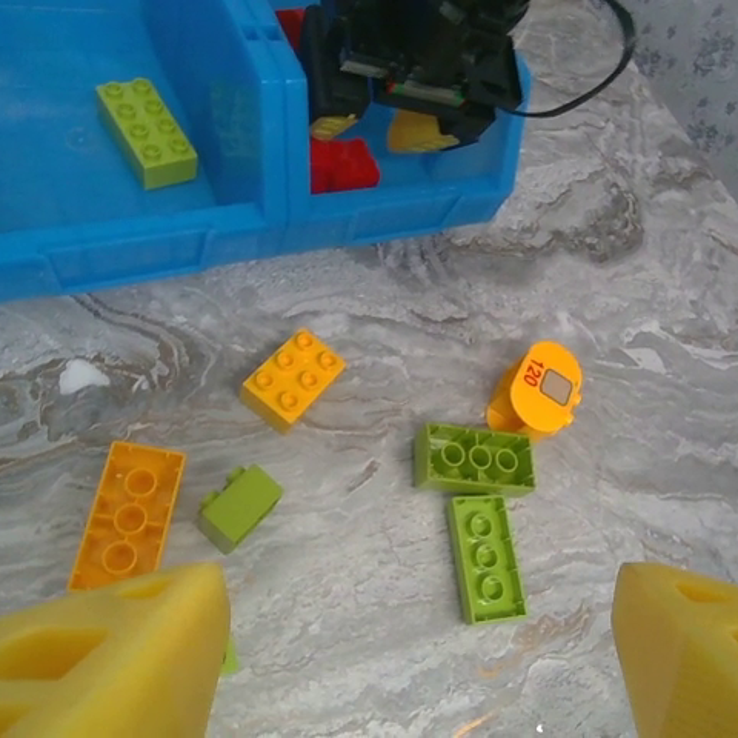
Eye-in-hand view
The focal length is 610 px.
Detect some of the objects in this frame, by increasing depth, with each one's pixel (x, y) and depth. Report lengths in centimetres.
- yellow toy block: [129, 517], 25.4 cm
- green toy brick: [226, 517], 25.8 cm
- green toy brick: [489, 583], 31.1 cm
- yellow toy block: [303, 368], 31.5 cm
- green toy brick: [451, 458], 32.9 cm
- green toy brick: [136, 116], 34.5 cm
- yellow toy block: [538, 395], 34.7 cm
- yellow toy block: [411, 131], 36.2 cm

